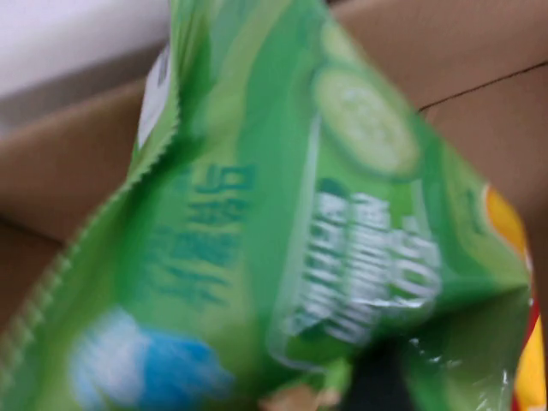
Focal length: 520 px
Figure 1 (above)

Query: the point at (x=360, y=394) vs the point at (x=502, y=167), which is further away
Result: point at (x=502, y=167)
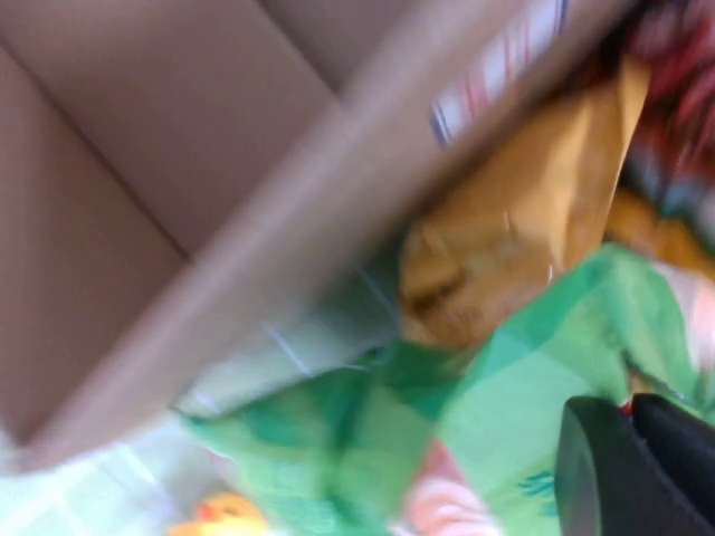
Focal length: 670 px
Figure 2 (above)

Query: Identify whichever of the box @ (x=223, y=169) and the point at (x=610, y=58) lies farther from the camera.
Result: box @ (x=223, y=169)
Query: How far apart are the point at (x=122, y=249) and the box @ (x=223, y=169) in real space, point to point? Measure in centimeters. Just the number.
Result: 5.9
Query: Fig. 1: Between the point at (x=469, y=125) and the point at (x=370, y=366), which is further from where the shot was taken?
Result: point at (x=469, y=125)
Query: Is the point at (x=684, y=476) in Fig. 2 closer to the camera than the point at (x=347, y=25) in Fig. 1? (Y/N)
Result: Y
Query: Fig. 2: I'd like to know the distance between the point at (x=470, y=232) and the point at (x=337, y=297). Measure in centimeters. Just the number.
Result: 9.8
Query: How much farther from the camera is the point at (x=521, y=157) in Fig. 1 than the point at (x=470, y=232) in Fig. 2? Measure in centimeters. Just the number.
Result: 7.8
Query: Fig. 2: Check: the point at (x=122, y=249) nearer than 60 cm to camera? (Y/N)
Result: Y
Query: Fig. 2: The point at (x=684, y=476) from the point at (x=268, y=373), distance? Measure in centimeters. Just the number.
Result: 24.2
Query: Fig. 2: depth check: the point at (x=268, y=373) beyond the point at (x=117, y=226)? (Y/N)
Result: Y
